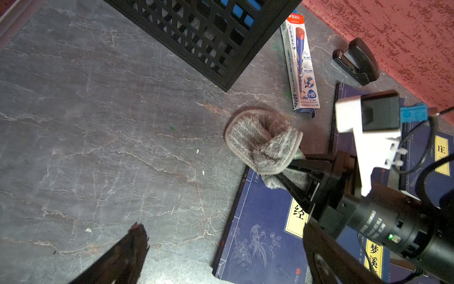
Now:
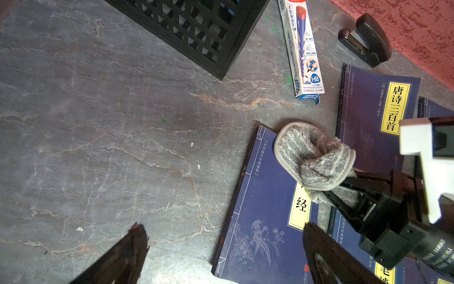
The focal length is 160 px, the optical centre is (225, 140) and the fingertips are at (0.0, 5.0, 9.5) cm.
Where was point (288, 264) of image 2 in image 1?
[282, 267]
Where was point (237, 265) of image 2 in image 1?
[236, 267]
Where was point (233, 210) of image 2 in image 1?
[234, 214]
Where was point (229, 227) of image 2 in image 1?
[230, 230]
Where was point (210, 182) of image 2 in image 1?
[213, 188]
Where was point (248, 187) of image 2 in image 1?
[248, 193]
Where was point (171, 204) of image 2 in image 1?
[177, 207]
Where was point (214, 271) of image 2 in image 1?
[215, 272]
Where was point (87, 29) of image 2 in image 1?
[103, 39]
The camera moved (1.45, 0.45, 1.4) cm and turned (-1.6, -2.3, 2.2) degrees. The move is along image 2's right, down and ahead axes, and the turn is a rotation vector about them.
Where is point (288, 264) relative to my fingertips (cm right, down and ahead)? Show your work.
In image 1: (282, 267)
Lens distortion: small
Without the rotation = (282, 267) rotated by (1.6, 2.3, -2.2) degrees = (293, 259)
Parallax in x = 293 − 288 = 5 px, too small to triangulate
Estimated depth ≈ 21.8 cm
Right of the camera ≈ 8.7 cm
Down from the camera ≈ 15.8 cm
From the fingertips = (right, down, depth) − fingertips = (8.7, 15.8, 21.8) − (0.0, 5.0, 9.5) = (8.7, 10.8, 12.3) cm
Between the fingers? no
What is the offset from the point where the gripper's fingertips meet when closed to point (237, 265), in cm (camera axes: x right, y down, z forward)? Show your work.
In image 1: (236, 267)
Lens distortion: small
Without the rotation = (236, 267) rotated by (1.6, 2.3, -2.2) degrees = (247, 260)
Parallax in x = 247 − 237 = 10 px
Pixels from centre = 247 − 225 = 22 px
Depth = (focal length × move right − pixels from centre × move ahead) ÷ parallax = (160 × 1.45 − 22 × 1.4) ÷ 10 = (232 − 30.8) ÷ 10 = 201.2 ÷ 10 = 20.1 cm
Right of the camera ≈ 1.5 cm
Down from the camera ≈ 14.7 cm
From the fingertips = (right, down, depth) − fingertips = (1.5, 14.7, 20.1) − (0.0, 5.0, 9.5) = (1.5, 9.7, 10.6) cm
Between the fingers? no
